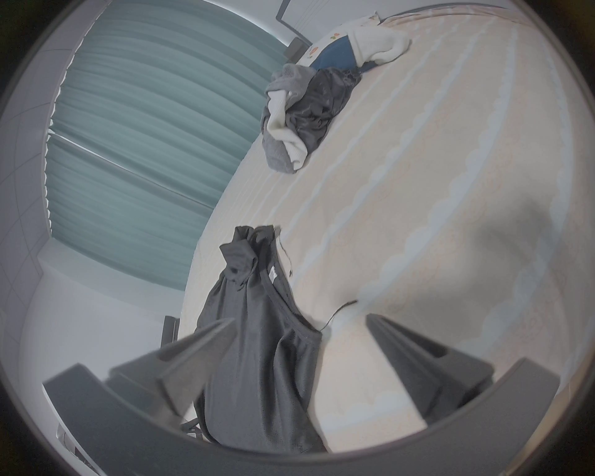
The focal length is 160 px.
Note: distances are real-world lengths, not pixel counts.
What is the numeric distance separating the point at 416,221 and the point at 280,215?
0.705 feet

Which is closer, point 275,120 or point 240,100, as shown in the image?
point 275,120

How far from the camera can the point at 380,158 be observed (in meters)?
0.155

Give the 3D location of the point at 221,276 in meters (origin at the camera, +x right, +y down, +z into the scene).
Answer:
(-0.192, 0.095, 0.381)

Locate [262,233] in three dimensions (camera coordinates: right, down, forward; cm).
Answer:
(-5.7, -0.9, 26.2)

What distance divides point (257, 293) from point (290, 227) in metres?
0.107

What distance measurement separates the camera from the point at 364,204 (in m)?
0.154

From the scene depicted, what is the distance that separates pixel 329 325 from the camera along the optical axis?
136 mm

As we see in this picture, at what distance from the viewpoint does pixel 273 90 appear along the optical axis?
0.774ft

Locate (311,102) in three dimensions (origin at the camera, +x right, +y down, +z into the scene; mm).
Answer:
(28, -257, 246)

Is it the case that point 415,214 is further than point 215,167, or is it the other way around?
point 215,167

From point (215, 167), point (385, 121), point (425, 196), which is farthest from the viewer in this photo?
point (215, 167)

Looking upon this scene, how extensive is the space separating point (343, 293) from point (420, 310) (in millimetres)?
66

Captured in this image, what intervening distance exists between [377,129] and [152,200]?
1.990 meters

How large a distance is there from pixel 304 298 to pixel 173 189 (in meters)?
1.795

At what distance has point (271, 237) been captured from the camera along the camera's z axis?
263 millimetres

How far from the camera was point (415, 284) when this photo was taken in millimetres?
95

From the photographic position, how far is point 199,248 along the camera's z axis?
1.145 m

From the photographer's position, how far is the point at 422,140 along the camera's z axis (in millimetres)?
119

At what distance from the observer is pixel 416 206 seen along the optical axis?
0.366ft

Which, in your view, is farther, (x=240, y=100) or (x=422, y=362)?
(x=240, y=100)

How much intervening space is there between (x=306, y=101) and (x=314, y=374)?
15.79 inches

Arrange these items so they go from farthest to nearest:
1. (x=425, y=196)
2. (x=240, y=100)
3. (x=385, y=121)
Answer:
(x=240, y=100) → (x=385, y=121) → (x=425, y=196)
